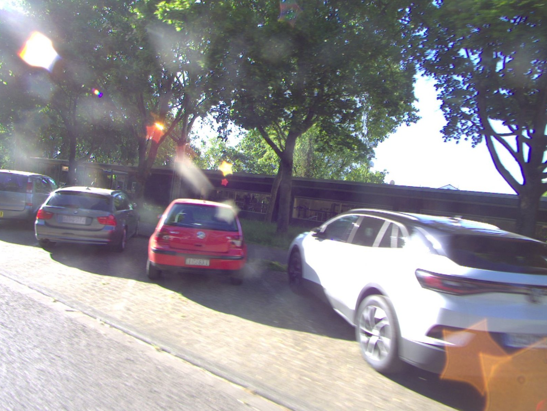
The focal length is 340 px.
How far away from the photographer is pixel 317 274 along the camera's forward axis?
510 centimetres

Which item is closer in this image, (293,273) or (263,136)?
(293,273)

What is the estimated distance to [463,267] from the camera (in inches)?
113

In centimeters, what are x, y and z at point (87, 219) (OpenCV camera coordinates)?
(-398, 28, 710)

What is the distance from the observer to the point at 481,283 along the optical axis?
2.80m

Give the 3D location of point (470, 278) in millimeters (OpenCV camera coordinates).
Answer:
(1643, 586, 2839)

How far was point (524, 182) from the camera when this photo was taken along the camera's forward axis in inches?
398

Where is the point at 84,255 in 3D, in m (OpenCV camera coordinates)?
(-4.17, 1.06, 7.34)

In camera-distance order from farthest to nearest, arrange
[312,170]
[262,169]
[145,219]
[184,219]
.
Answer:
[262,169], [312,170], [145,219], [184,219]

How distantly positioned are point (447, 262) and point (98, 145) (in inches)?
1076

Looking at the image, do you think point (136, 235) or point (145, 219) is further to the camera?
point (145, 219)

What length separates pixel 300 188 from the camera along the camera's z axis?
27225 millimetres

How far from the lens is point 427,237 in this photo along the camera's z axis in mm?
3171

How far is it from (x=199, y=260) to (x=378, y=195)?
20441mm

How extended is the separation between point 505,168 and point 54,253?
491 inches

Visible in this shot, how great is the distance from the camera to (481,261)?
9.71ft

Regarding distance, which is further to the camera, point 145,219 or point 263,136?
point 145,219

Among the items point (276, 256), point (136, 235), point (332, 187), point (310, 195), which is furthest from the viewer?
point (310, 195)

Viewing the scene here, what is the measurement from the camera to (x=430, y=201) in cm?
2291

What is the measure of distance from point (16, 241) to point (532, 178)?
13896 mm

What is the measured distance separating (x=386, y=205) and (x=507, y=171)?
45.0ft

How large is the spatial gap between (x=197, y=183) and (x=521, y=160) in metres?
26.6

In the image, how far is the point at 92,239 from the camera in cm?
699
